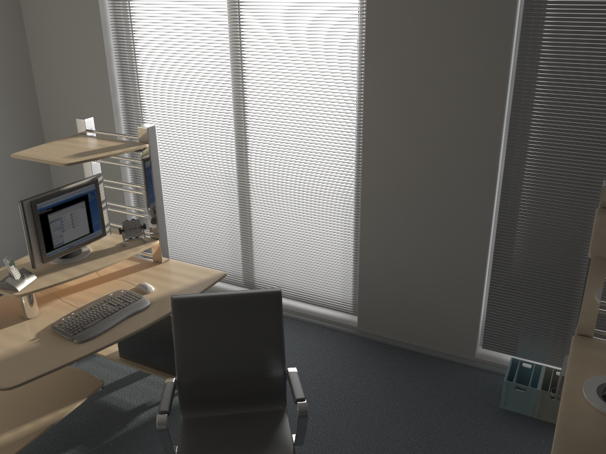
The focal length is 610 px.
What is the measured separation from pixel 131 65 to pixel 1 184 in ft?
4.67

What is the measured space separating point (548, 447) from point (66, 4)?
4.24 metres

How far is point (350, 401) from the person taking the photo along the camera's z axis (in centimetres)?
359

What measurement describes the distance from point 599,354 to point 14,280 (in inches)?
107

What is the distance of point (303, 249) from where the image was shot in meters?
4.27

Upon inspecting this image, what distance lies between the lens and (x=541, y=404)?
3.41 meters

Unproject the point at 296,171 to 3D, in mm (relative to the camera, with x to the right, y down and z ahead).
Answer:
(-42, -372, 4088)

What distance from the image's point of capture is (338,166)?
3.93 meters

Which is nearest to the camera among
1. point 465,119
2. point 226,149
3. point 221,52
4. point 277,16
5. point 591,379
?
point 591,379

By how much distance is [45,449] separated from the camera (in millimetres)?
3251

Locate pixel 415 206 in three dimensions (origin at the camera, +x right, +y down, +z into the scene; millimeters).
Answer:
(682, -123, 3702)

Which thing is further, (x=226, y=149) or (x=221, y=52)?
(x=226, y=149)

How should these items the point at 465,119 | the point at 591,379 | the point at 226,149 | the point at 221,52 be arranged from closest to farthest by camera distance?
the point at 591,379 < the point at 465,119 < the point at 221,52 < the point at 226,149

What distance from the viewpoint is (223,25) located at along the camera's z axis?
13.3 feet

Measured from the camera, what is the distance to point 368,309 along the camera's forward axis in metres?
4.13

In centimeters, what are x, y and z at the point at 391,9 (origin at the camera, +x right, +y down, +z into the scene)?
(49, -119, 334)

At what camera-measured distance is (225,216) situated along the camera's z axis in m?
4.49

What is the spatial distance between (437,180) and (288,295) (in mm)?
1497

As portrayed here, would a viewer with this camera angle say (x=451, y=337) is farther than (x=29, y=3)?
No

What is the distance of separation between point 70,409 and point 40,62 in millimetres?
2856

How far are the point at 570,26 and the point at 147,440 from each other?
3.08 m

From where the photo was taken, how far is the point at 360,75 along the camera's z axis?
3617 millimetres

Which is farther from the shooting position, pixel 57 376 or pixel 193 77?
pixel 193 77
